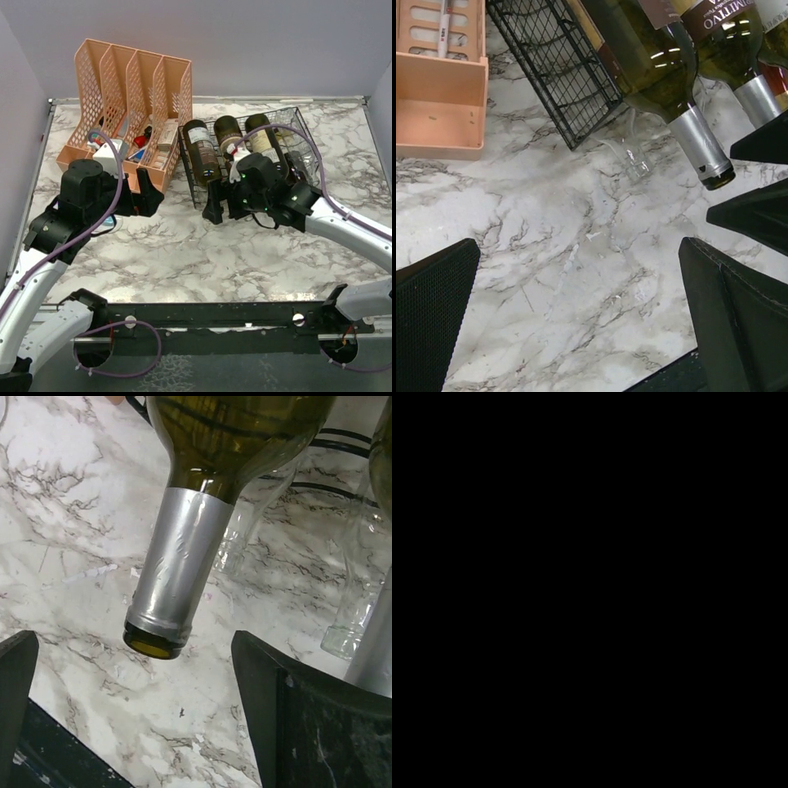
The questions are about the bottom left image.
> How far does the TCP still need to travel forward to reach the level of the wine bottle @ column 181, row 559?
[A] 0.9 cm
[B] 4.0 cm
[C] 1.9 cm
[C] 1.9 cm
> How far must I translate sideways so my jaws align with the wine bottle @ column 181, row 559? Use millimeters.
18 mm to the right
